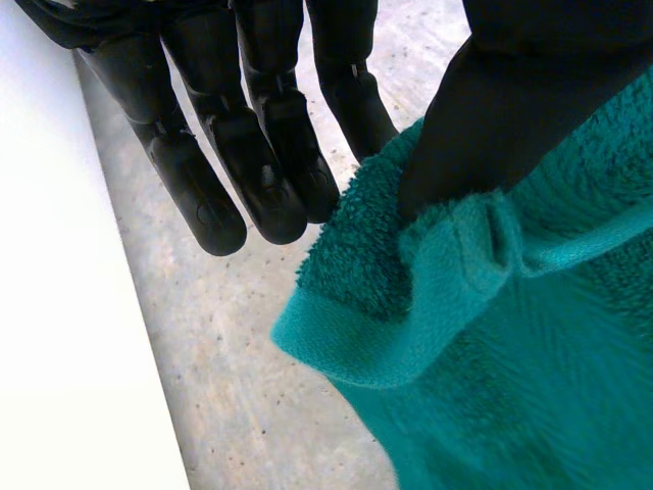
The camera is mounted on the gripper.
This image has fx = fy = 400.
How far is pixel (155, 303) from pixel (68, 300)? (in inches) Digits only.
6.4
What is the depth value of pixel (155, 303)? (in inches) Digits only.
25.6
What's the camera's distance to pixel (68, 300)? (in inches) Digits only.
19.4
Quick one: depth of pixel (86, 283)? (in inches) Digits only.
21.6
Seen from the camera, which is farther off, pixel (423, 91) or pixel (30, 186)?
pixel (423, 91)
